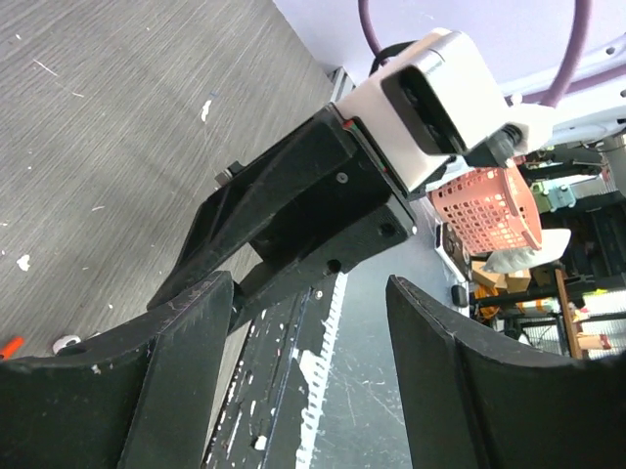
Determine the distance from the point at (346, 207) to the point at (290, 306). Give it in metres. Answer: Approx. 0.262m
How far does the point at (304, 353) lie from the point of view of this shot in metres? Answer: Approx. 0.432m
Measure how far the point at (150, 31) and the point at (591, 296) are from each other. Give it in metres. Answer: Approx. 3.386m
